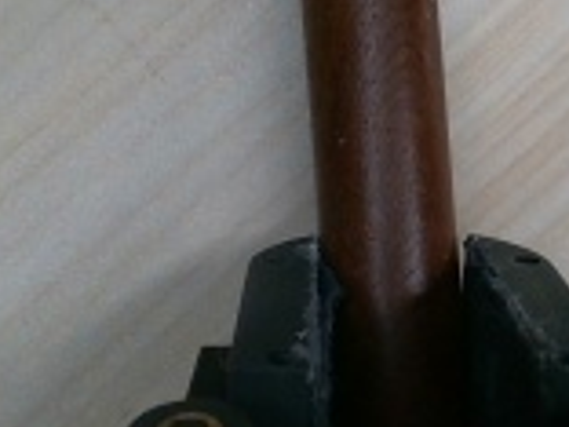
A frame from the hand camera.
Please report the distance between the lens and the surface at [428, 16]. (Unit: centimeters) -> 9.0 centimeters
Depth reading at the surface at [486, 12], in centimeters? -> 11.7 centimeters
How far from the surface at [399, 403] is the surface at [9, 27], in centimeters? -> 8.0 centimeters
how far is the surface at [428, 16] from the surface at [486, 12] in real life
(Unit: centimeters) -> 3.0 centimeters
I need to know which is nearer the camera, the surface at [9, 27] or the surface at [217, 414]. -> the surface at [217, 414]
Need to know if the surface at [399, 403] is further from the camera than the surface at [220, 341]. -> no
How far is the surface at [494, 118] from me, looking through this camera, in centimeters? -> 11.5 centimeters
